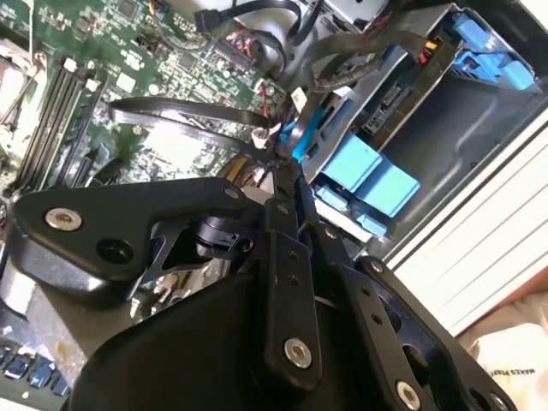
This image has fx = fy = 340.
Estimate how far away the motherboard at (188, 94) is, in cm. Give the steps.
Real size ≈ 23.0 cm
Endpoints: (25, 94), (284, 94)
Apparent size = 284 − 25 = 259 px
Depth = focal length × real size / apparent size = 340 × 23.0 / 259 = 30.2 cm
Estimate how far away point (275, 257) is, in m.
0.088
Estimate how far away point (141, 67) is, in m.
0.290
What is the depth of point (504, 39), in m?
0.161
